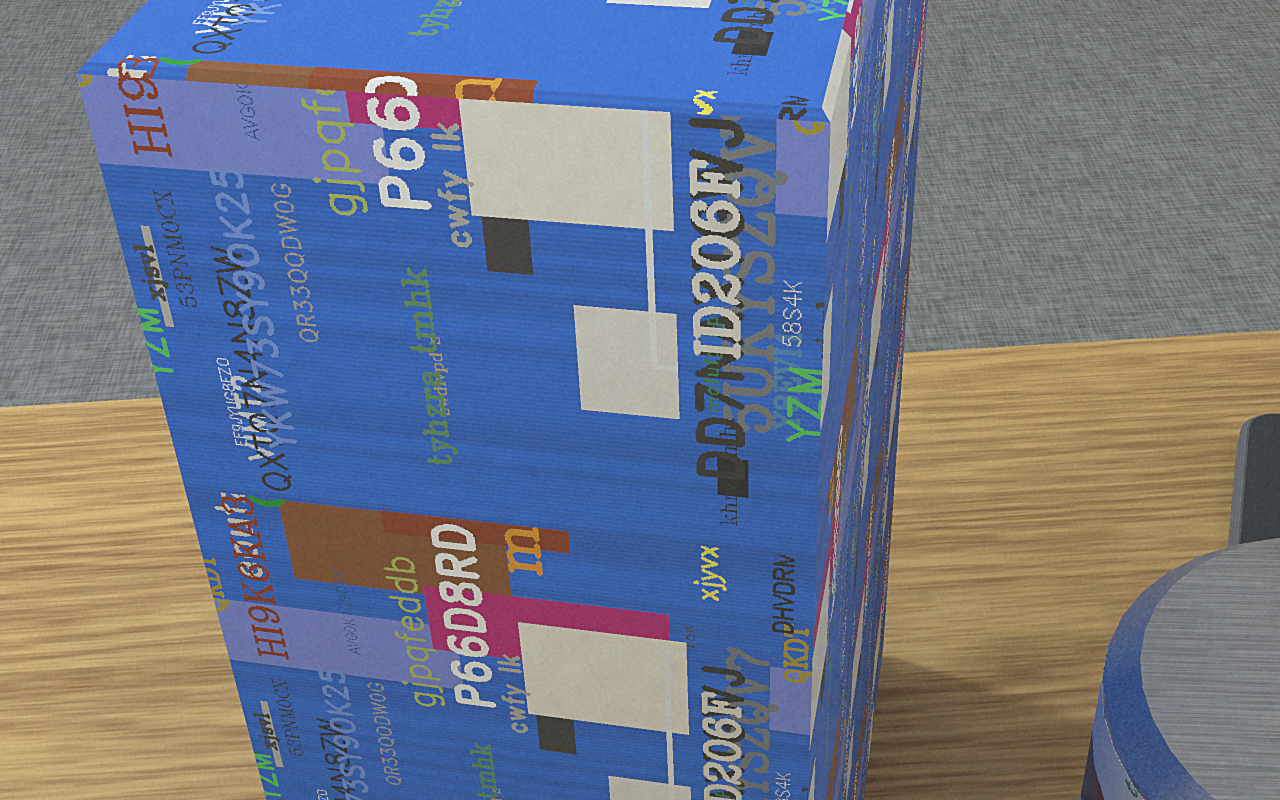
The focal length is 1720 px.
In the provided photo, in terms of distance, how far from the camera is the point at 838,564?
7.66 inches

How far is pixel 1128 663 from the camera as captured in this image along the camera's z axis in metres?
0.215

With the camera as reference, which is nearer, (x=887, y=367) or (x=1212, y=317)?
(x=887, y=367)

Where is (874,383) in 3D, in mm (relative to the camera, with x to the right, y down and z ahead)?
(32, -2, 236)

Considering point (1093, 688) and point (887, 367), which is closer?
point (887, 367)

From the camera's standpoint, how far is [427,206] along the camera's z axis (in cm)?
14.5

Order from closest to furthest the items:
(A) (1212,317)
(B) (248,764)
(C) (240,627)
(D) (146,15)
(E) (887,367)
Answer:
(D) (146,15), (C) (240,627), (E) (887,367), (B) (248,764), (A) (1212,317)

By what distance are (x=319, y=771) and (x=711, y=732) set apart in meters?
0.048

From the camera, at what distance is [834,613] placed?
196 millimetres

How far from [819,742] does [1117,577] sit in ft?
0.753

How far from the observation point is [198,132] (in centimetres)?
14.5

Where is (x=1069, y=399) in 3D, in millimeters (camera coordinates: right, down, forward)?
(114, 0, 456)

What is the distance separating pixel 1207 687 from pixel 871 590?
87 mm

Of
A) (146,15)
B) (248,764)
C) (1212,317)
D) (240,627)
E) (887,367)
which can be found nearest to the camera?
(146,15)

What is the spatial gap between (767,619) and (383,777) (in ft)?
0.177

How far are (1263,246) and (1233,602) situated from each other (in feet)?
5.737

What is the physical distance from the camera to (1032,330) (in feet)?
5.731

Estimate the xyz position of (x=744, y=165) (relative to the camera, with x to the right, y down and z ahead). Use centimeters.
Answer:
(0.8, -1.9, 13.6)

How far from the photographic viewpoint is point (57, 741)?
1.226 ft

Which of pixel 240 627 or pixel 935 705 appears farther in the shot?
pixel 935 705

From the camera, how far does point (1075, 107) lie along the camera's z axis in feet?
6.943

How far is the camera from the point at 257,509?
17.1cm

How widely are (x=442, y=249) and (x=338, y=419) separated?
2.4cm
